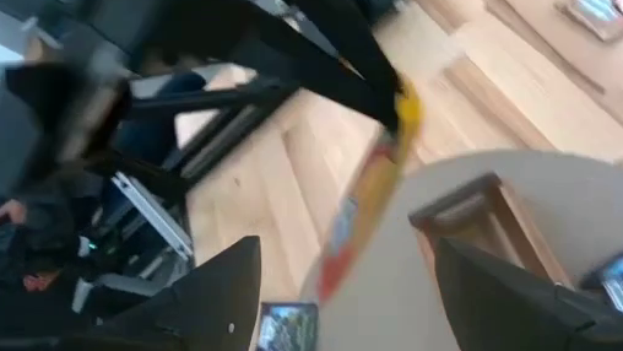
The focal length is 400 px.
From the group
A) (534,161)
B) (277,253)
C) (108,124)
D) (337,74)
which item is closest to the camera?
(337,74)

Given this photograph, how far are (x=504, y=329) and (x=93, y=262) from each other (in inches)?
29.96

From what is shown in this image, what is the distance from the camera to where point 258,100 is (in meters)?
0.537

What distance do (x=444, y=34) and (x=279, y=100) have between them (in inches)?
9.09

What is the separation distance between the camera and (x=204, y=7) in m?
0.100

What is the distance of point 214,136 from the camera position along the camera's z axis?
0.611 m

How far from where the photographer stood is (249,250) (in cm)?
9.2

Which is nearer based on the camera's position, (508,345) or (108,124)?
(508,345)

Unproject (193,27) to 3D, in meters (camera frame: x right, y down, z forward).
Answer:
(-0.030, -0.037, 0.102)

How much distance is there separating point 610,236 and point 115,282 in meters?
1.373

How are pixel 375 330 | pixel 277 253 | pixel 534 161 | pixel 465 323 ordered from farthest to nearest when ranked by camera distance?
pixel 277 253 > pixel 375 330 > pixel 534 161 > pixel 465 323

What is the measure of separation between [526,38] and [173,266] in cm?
129.9

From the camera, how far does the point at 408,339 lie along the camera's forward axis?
1.077 feet

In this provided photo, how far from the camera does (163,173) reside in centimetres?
59.8

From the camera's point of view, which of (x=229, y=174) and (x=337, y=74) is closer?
(x=337, y=74)

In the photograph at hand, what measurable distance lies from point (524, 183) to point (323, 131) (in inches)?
9.36

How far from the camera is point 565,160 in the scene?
0.995 ft

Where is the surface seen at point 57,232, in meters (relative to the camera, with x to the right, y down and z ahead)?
(-0.422, 0.095, 0.657)

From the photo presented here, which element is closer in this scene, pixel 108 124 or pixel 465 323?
pixel 465 323

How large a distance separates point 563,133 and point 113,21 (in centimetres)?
32.8

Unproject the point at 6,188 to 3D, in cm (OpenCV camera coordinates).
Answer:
(-8.5, 0.4, 11.1)

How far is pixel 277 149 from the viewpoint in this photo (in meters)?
0.527

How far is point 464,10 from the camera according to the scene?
418 mm
